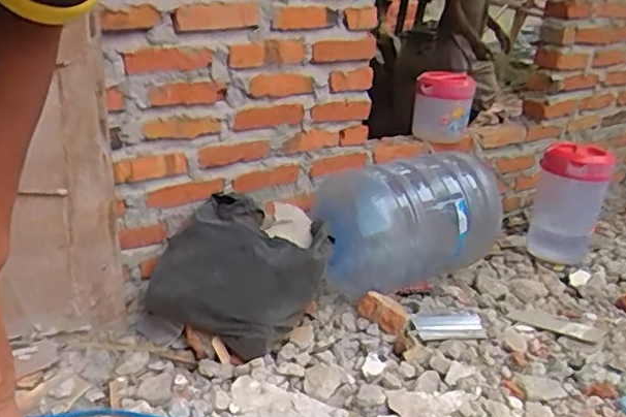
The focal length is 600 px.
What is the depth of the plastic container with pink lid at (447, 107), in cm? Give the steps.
Edge pixels: (443, 71), (443, 144)
Real size ≈ 17.8 cm
Size in the image = 144 - 71 = 73 px
Distance from the camera = focal length × real size / size in the image = 600 × 17.8 / 73 = 146.3 cm
